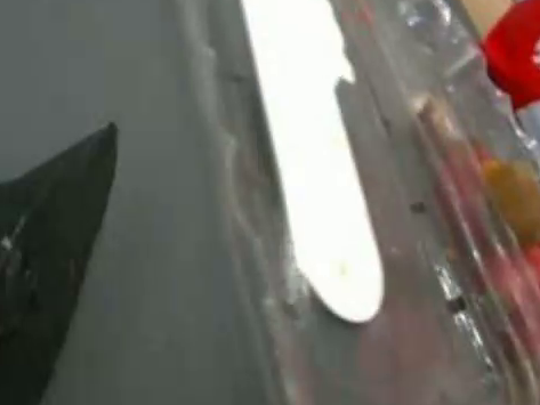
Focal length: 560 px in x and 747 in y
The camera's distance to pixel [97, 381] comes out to 11.5 centimeters.
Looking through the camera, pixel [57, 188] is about 9.8 centimeters away.
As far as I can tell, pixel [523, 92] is 43.4 centimeters from the camera.
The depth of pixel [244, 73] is 20.4 centimeters.
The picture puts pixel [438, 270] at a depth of 22.4 centimeters.
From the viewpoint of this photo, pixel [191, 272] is 14.3 centimeters away.
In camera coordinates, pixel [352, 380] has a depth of 16.3 centimeters.
